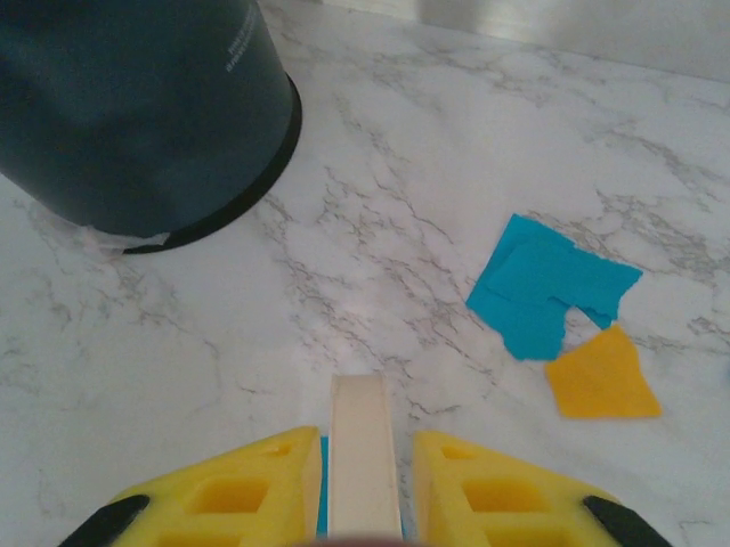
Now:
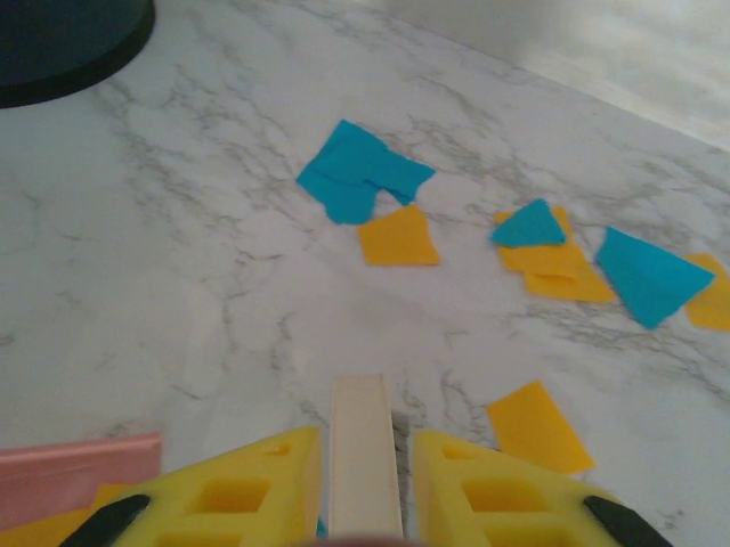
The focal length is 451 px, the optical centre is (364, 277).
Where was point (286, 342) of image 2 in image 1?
hidden
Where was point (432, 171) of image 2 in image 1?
[638, 273]
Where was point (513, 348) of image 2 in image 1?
out of view
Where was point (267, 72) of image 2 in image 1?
[420, 159]
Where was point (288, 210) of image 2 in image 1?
[460, 344]
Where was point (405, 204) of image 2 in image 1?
[605, 327]
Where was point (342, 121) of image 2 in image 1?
[514, 215]
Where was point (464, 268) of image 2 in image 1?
[698, 420]
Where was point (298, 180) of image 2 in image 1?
[468, 303]
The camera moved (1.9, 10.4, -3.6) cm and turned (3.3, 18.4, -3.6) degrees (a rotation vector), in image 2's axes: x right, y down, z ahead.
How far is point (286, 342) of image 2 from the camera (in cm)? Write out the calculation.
In image 1: hidden, so can't triangulate
Estimated depth ≈ 26.3 cm
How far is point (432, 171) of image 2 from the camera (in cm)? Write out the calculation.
In image 1: (638, 273)
Lens distortion: small
With the camera's turn undone = (638, 273) rotated by (-3.3, -18.4, 3.6) degrees = (467, 309)
Disparity in y = 309 − 171 = 138 px
Pixels from centre = 309 − 277 = 32 px
Depth = (focal length × move down − pixels from centre × move ahead) ÷ disparity = (451 × 10.4 − 32 × (-3.6)) ÷ 138 = (4690.4 − (-115.2)) ÷ 138 = 4805.6 ÷ 138 = 34.8 cm
